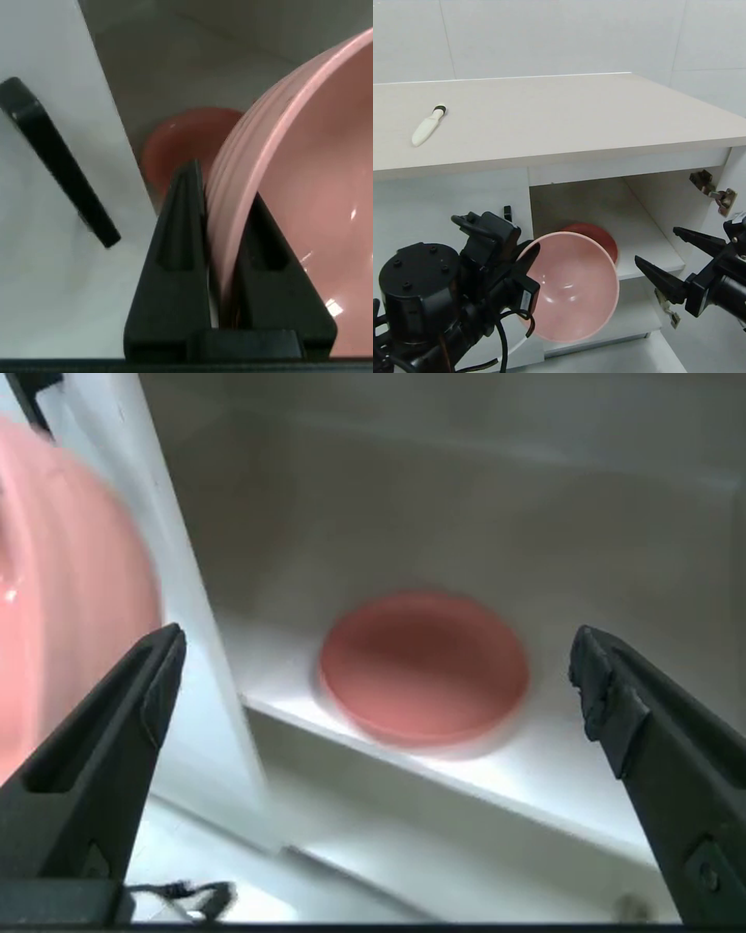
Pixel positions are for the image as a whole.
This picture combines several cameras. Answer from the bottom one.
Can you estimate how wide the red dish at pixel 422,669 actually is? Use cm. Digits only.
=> 16.0
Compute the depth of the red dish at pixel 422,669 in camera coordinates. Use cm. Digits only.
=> 39.2
